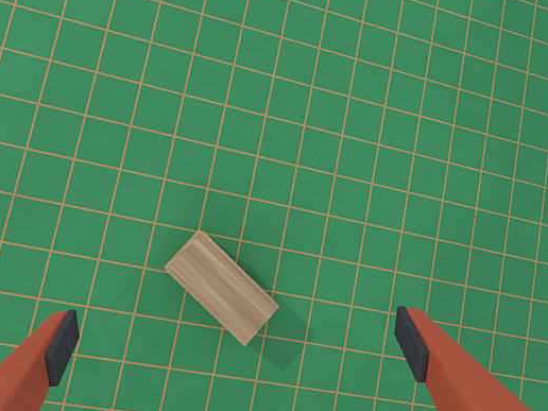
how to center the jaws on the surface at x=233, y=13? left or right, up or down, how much Left by 0.0 in and up by 2.6 in
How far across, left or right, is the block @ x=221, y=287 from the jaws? Left by 0.2 in
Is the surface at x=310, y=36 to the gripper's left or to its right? Right
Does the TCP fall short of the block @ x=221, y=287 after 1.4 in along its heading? Yes
